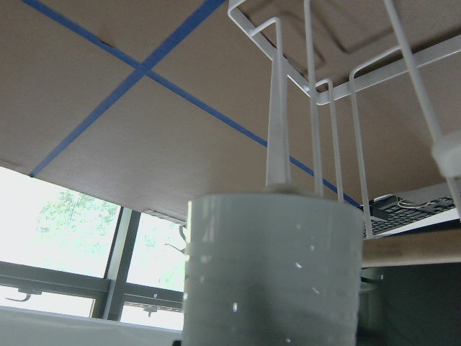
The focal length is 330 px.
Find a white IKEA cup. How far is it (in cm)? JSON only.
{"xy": [274, 259], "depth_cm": 9.2}
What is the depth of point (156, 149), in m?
0.449
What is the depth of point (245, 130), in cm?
38.6
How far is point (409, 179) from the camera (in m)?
0.458
